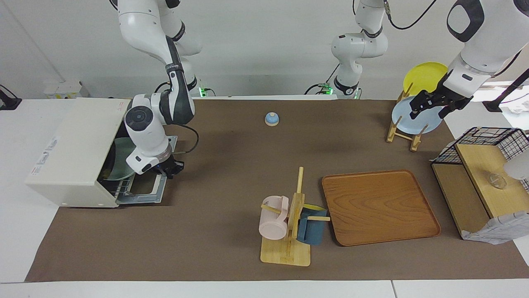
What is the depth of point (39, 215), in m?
0.887
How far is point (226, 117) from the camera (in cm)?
117.2
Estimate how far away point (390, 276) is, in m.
0.792
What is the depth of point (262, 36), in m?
1.631
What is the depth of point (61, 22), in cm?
150.7
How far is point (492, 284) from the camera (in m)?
0.792
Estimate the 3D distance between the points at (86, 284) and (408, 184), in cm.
114.8
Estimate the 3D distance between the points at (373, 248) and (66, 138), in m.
1.070
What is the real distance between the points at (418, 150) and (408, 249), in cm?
43.8
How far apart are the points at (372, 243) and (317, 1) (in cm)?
133.3
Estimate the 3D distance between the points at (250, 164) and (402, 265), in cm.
62.7
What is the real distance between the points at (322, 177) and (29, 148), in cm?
120.1
